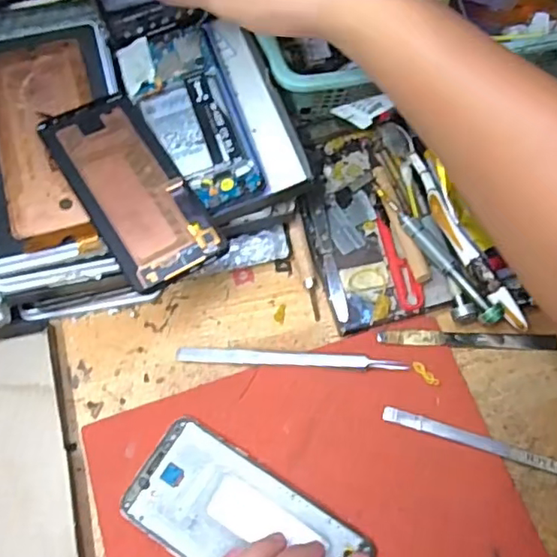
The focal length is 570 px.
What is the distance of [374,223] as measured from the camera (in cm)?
43.6

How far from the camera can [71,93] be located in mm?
401

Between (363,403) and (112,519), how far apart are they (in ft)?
0.581

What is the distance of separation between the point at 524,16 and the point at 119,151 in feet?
1.102

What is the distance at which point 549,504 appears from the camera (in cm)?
36.8

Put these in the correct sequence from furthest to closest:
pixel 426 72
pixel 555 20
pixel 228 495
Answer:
1. pixel 555 20
2. pixel 228 495
3. pixel 426 72

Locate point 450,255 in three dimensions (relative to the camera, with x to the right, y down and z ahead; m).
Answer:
(0.120, -0.016, 0.401)

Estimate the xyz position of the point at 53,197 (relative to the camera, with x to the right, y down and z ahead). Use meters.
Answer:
(-0.148, -0.053, 0.374)

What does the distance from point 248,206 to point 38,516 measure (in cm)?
23.7

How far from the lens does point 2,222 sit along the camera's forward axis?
1.198ft

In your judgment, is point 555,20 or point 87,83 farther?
point 555,20

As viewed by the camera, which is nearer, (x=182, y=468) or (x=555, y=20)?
(x=182, y=468)

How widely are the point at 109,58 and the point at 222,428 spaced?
27.8 centimetres

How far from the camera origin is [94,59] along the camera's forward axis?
0.409 m

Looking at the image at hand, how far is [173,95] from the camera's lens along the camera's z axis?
0.405 meters

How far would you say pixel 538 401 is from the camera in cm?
39.3

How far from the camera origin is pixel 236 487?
35.9 centimetres

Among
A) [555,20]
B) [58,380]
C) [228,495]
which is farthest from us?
[555,20]

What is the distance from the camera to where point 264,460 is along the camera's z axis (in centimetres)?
37.0

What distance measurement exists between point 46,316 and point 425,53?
302mm

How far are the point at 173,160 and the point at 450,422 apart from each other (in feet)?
0.838

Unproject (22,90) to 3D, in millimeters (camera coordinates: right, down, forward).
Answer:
(-179, -132, 398)

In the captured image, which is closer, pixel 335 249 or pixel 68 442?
pixel 68 442
